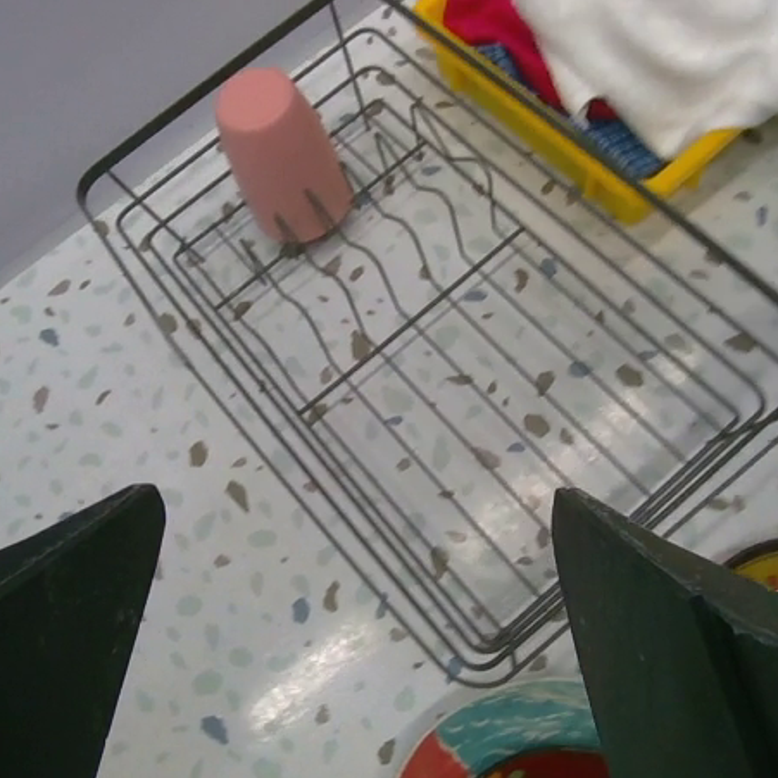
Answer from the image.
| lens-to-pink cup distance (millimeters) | 423 |
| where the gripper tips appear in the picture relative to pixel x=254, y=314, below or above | below |
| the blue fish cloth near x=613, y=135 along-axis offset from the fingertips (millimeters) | 378 |
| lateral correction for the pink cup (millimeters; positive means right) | -60 |
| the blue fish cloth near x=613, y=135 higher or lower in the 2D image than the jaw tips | higher |
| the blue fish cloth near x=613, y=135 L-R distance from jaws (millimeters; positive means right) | 171 |
